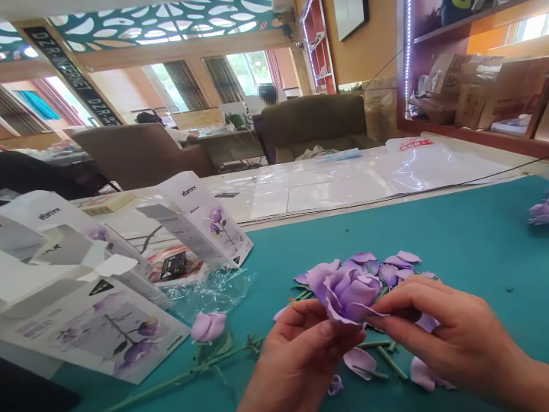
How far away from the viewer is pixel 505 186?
0.53 m

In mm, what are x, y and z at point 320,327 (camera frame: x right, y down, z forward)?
(38, 139, 197)

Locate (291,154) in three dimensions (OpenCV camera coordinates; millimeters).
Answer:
(139, -510, 1842)

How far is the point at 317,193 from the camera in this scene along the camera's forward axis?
0.81 metres

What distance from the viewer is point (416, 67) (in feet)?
3.78

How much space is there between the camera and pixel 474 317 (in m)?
0.12

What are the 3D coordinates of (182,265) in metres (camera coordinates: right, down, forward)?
(-0.182, 0.165, 0.551)

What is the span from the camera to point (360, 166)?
37.65 inches

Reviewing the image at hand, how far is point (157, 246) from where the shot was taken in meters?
0.69

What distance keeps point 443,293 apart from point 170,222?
16.08 inches

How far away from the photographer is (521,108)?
69.7cm

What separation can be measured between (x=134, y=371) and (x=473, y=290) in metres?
0.47

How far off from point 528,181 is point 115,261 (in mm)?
906

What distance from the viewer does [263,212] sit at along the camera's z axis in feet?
2.42

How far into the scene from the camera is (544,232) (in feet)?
1.16
